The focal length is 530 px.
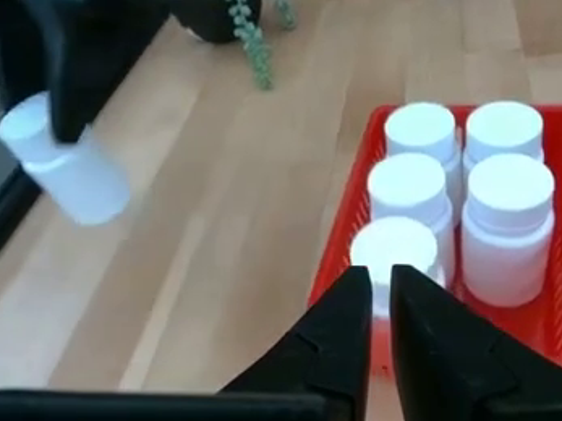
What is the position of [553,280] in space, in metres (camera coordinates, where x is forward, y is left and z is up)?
(0.251, -0.135, -0.035)

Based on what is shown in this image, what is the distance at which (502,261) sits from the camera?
0.23 metres

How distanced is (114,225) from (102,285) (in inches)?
2.15

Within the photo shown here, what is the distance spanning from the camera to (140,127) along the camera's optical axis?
473 millimetres

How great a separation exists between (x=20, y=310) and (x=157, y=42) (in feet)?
1.14

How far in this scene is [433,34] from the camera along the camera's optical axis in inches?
18.01

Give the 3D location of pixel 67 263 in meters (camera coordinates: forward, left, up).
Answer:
(0.373, 0.147, -0.036)

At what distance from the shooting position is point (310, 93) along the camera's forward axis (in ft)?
1.45

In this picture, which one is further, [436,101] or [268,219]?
[436,101]

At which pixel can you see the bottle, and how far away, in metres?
(72, 169), 0.294 metres

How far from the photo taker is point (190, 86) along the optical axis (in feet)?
1.65

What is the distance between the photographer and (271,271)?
1.055ft

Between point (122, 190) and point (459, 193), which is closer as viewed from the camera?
point (459, 193)

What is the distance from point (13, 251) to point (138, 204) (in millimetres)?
96

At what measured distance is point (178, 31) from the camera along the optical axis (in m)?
0.60

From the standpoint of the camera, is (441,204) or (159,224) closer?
(441,204)

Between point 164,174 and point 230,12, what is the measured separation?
187 millimetres

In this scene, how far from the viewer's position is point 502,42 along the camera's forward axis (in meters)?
0.42
